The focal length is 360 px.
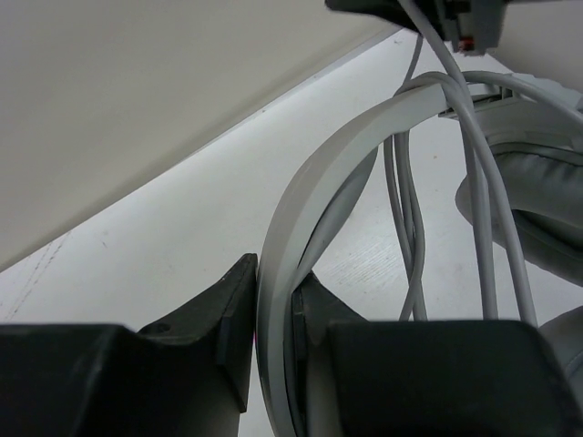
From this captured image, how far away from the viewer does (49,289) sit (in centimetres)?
59.3

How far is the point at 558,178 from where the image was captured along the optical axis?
0.138m

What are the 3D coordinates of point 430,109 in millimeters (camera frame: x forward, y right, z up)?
(118, 46, 38)

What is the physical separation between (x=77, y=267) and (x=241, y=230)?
0.288 m

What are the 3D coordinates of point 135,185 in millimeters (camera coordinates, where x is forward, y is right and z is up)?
(653, -292, 71)

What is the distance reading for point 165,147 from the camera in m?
0.645

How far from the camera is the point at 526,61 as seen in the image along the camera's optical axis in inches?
27.15

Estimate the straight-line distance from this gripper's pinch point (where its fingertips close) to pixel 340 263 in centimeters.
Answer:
42.3

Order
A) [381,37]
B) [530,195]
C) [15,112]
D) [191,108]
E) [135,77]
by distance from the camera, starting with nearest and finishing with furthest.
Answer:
[530,195] → [15,112] → [135,77] → [191,108] → [381,37]

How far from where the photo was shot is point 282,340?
10.5 centimetres

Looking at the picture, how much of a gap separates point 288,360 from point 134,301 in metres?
0.537

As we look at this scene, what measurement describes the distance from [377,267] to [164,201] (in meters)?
0.386

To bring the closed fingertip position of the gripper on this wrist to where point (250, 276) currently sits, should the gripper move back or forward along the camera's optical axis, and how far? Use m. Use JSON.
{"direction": "back", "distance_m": 0.033}

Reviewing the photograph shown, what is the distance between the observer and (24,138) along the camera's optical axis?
1.561 ft

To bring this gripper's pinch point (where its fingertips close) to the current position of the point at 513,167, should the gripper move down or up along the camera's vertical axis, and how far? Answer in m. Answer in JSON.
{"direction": "up", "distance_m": 0.040}

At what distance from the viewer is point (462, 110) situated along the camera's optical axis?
0.117 meters

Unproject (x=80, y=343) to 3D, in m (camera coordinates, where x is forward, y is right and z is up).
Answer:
(0.033, -0.020, -0.011)

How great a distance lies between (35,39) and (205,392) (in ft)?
1.650

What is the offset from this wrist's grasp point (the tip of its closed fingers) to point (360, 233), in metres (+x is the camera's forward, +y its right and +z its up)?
(0.428, 0.113, 0.000)

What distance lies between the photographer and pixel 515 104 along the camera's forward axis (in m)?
0.133

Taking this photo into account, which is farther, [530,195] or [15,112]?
[15,112]

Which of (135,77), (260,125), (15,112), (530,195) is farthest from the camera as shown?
(260,125)

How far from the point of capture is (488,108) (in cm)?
14.0

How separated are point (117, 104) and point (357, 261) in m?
0.432

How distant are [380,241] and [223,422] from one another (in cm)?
51.6

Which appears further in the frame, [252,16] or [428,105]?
[252,16]

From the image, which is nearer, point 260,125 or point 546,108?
point 546,108
